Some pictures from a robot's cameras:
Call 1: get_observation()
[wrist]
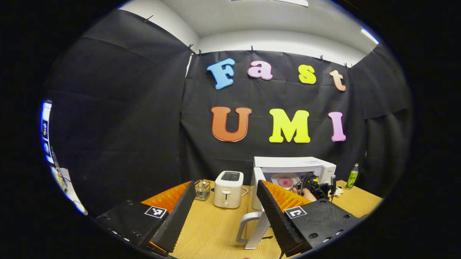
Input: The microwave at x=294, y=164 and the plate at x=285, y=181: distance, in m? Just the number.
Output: 0.097
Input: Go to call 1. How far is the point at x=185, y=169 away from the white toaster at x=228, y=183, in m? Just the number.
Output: 0.575
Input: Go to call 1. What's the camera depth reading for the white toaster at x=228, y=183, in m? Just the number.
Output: 0.449
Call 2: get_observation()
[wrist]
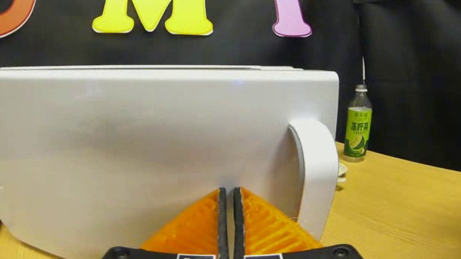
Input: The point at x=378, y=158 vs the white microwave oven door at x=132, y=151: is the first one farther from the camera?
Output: Yes.
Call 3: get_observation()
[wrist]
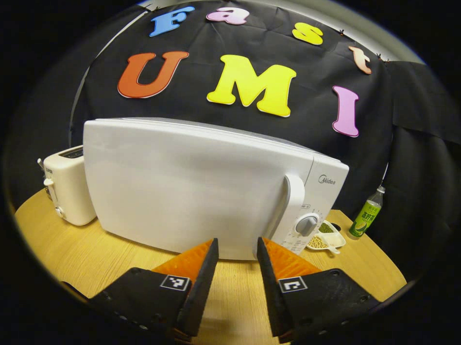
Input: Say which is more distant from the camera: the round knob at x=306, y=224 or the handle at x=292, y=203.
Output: round knob
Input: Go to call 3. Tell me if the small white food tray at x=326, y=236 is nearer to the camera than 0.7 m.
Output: Yes.
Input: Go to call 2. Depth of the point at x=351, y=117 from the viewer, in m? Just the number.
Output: 0.495
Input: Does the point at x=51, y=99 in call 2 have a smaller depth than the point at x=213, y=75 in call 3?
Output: Yes.
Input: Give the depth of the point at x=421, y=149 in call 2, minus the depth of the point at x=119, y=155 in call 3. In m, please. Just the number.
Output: 0.623
